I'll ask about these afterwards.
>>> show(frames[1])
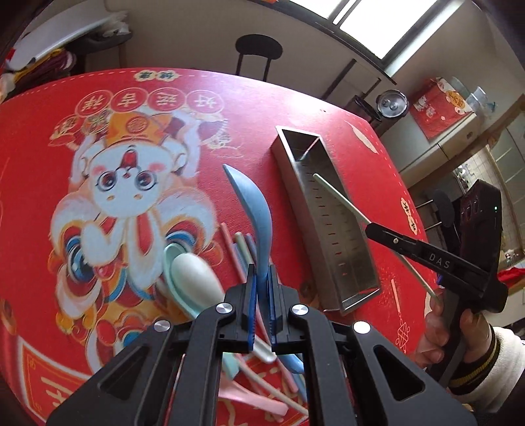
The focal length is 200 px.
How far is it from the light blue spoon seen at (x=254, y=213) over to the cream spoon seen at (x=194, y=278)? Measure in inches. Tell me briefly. About 4.1 inches, straight-line.
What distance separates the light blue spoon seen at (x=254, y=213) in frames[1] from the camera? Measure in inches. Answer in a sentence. The camera is 4.4 inches from the light blue spoon seen at (x=254, y=213) in frames[1].
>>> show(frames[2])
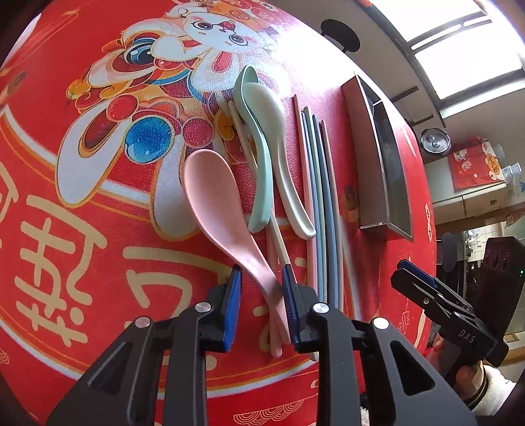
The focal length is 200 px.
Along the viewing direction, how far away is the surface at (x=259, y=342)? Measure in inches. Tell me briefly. Approximately 5.0 inches.
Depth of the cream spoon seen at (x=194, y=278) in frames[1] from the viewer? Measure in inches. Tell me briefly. Looks like 6.9 inches.
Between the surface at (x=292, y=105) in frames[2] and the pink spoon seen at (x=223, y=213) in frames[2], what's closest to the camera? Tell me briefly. The pink spoon seen at (x=223, y=213) in frames[2].
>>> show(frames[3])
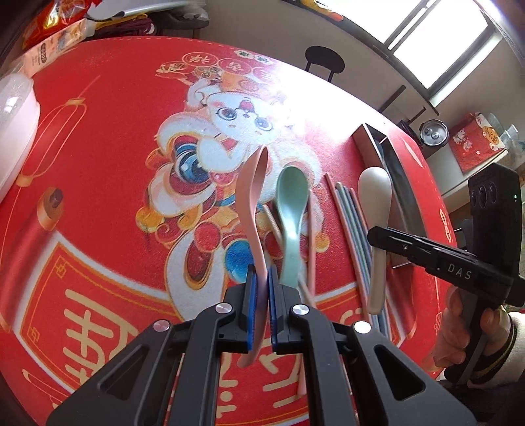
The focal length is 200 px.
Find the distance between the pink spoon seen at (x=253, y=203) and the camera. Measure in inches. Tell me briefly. The pink spoon seen at (x=253, y=203) sits about 4.9 inches away.
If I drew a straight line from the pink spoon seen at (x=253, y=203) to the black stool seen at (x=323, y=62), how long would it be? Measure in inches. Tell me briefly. I'd say 40.5 inches.
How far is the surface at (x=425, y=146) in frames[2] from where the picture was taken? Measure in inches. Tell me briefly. Looks like 43.0 inches.
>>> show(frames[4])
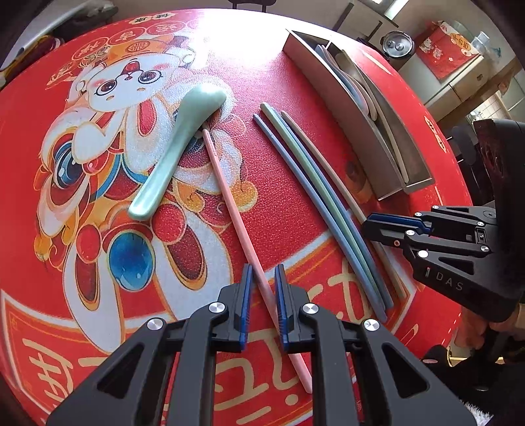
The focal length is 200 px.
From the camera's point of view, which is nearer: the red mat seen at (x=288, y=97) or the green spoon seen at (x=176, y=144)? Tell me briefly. The green spoon is closer to the camera.
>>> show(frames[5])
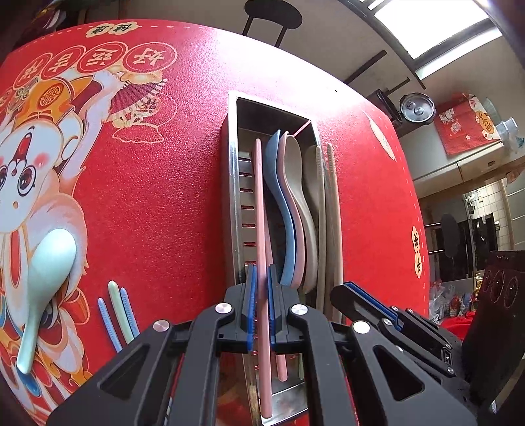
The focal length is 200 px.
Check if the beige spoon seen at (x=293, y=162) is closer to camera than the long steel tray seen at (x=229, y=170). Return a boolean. False
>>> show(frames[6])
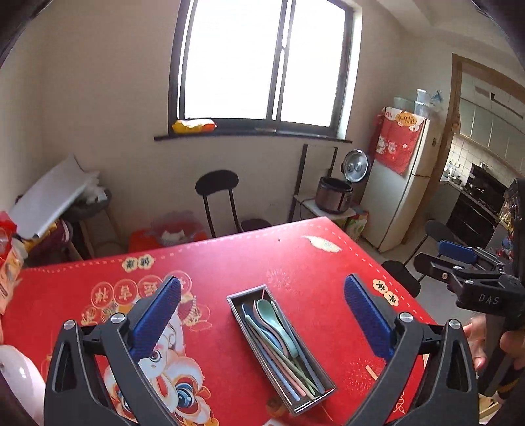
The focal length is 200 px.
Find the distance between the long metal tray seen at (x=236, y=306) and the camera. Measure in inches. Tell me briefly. Somewhere near 16.4 inches.
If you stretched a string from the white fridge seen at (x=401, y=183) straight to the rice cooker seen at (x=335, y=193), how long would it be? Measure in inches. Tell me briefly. It's about 28.3 inches.
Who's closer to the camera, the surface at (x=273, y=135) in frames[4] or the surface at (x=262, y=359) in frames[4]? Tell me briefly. The surface at (x=262, y=359) in frames[4], it seems.
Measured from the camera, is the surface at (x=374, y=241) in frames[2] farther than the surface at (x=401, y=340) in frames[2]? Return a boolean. True
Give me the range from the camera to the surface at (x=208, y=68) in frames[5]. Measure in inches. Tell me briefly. It's 7.7 inches away.
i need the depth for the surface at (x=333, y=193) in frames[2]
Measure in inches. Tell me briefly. Depth: 7.5 inches.
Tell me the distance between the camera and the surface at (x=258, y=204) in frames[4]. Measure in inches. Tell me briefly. 5.8 inches or so.
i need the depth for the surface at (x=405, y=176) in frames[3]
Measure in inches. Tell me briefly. Depth: 12.2 inches.
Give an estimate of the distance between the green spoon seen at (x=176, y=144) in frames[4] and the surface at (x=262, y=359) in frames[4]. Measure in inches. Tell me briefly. About 6.5 inches.
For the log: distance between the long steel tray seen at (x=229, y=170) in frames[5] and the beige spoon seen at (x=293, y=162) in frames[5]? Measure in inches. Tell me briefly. Close to 3.0 inches.
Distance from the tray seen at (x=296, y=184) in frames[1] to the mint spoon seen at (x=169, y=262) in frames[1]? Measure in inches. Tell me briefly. I get 7.4 inches.
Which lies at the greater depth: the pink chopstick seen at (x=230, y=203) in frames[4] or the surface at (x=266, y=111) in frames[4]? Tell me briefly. The surface at (x=266, y=111) in frames[4] sits farther back.
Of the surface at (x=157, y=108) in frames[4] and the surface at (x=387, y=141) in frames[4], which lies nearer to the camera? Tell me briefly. Closer: the surface at (x=157, y=108) in frames[4]
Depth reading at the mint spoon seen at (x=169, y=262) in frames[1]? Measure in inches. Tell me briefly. 7.3 inches or so.
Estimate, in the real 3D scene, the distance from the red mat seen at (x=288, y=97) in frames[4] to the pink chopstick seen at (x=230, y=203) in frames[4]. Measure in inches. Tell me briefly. Around 5.7 inches, point to point.
